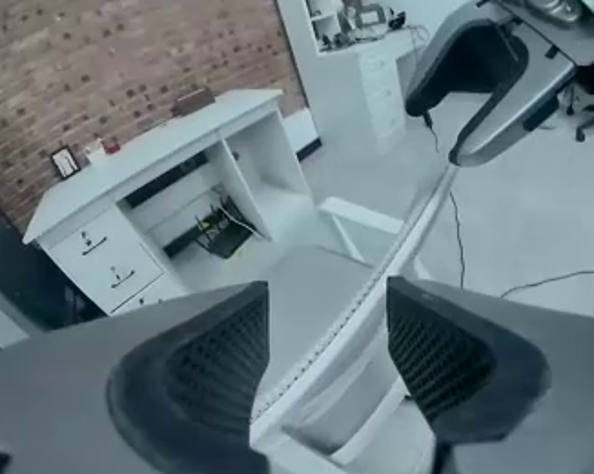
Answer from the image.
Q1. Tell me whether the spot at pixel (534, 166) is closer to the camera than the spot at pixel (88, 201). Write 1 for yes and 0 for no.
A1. 0

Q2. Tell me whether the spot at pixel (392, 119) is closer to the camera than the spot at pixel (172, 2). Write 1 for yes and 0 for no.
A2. 0

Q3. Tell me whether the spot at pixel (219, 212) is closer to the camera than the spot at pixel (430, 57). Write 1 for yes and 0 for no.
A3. 0

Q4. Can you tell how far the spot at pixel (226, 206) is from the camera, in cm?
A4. Approximately 175.4 centimeters.

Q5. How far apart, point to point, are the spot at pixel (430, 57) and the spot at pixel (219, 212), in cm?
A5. Approximately 172.4 centimeters.

